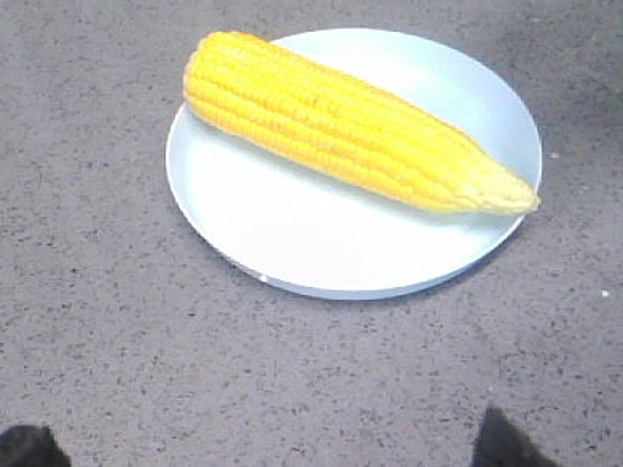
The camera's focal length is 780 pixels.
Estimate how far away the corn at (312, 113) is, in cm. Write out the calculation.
Actual size ≈ 17.8 cm
Endpoints: (189, 63), (536, 205)
Size in the image = √((536 − 189)² + (205 − 63)²) = 375 px
Distance from the camera = focal length × actual size / size in the image = 780 × 17.8 / 375 = 37.0 cm
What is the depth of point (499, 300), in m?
0.350
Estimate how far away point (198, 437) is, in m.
0.318
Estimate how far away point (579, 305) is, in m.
0.347
